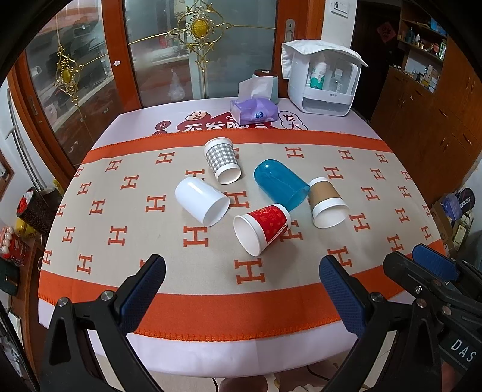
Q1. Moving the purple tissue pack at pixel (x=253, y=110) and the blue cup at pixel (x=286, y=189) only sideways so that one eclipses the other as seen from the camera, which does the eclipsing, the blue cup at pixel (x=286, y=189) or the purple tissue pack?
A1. the blue cup

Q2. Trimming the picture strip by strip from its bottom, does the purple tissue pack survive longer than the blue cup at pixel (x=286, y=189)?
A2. yes

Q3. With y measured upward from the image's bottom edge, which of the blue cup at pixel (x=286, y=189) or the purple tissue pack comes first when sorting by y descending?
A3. the purple tissue pack

